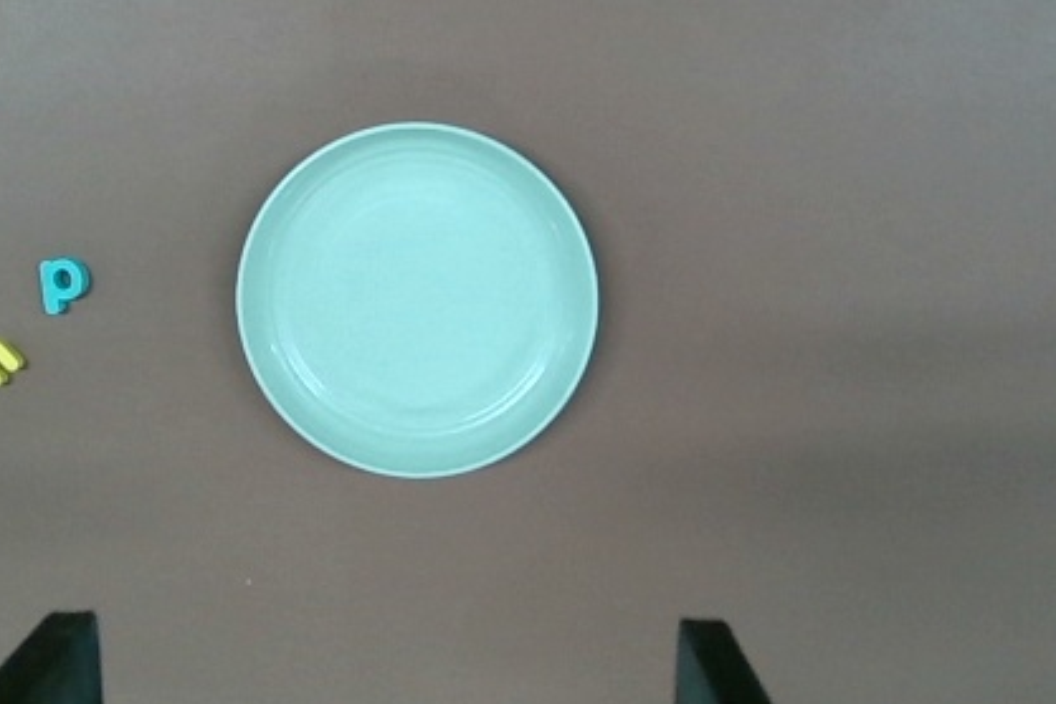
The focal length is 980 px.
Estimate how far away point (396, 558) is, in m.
0.589
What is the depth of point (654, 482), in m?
0.578
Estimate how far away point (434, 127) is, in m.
0.521
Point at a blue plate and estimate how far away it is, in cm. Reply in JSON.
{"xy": [419, 269], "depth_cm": 55.6}
